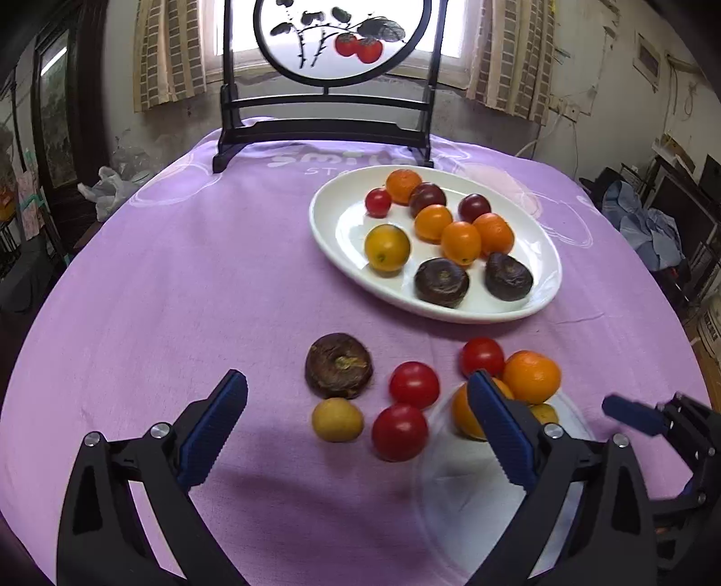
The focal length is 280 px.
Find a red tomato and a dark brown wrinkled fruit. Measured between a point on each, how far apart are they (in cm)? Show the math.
Red tomato: pixel (414, 381), depth ≈ 14.8 cm
Dark brown wrinkled fruit: pixel (339, 367), depth ≈ 15.8 cm
Gap in the image plane ≈ 4.3 cm
Depth gap = 15.8 - 14.8 = 1.0 cm
Distance = √(gap in the image plane² + depth gap²) = √(4.3² + 1.0²) = 4.4 cm
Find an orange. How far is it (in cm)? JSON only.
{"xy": [531, 375], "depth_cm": 14.3}
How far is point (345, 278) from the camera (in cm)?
22.7
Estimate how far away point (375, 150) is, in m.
0.438
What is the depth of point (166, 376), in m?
0.153
